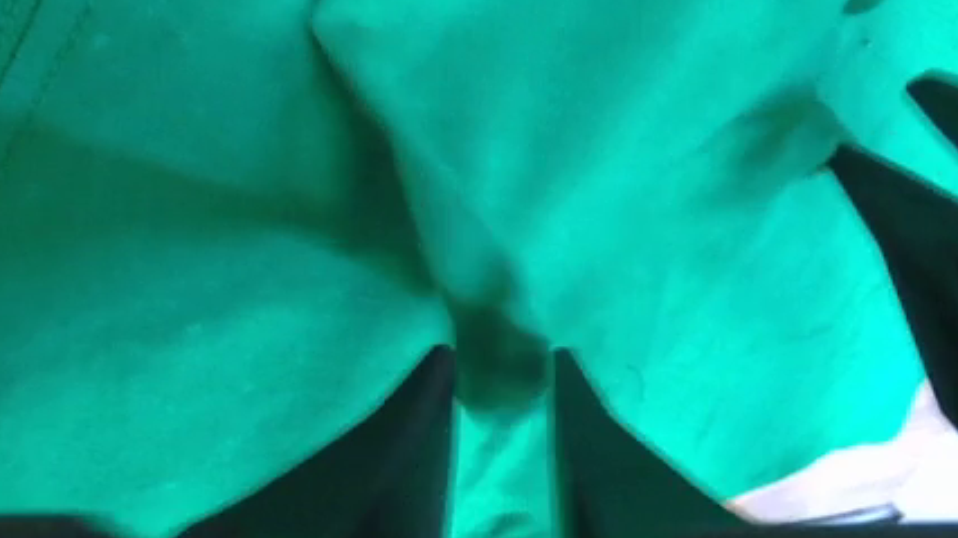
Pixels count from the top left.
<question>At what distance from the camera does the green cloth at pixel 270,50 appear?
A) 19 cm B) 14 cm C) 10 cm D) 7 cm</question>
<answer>B) 14 cm</answer>
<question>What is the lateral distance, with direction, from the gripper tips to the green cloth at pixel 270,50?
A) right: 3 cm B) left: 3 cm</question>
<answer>B) left: 3 cm</answer>
